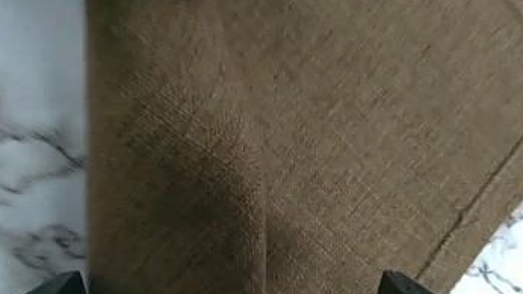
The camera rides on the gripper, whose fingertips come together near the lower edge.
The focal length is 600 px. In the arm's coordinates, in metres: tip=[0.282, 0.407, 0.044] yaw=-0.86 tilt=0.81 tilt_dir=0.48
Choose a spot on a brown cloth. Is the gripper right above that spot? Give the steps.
Brown cloth: at (331, 119)
Going straight down, the gripper lands at: (229, 288)
Gap right in the picture ≈ 0.036 m
Gap up in the picture ≈ 0.044 m
Picture right, in the arm's axes = (cos(yaw), sin(yaw)) = (cos(-0.86), sin(-0.86)) = (0.652, -0.758)
Picture up, in the arm's axes = (-sin(yaw), cos(yaw)) = (0.758, 0.652)
Move = gap right × picture right + gap up × picture up = 0.036 × (0.652, -0.758) + 0.044 × (0.758, 0.652) = (0.057, 0.001) m
Target = tip + move = (0.282, 0.407) + (0.057, 0.001) = (0.339, 0.408) m
Length of the move = √(0.057² + 0.001²) = 0.057 m
Lined up (within 0.02 m)? 0.057 ≥ 0.02, so no
